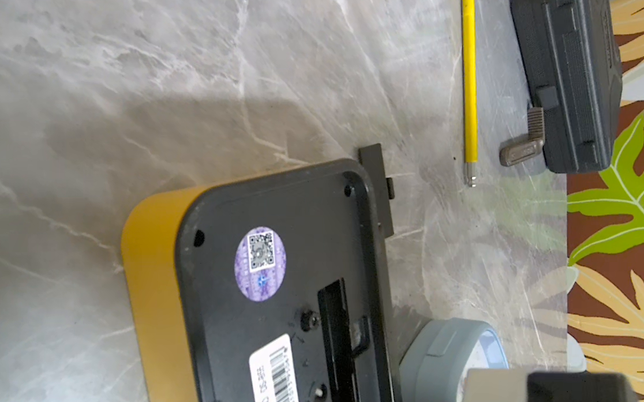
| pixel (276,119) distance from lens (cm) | 18.6 |
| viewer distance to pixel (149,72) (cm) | 13.7 |
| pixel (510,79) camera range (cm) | 46.2 |
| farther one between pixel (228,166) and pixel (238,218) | pixel (228,166) |
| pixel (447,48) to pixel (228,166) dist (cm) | 24.6 |
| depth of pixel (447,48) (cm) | 33.9 |
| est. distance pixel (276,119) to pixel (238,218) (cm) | 7.7 |
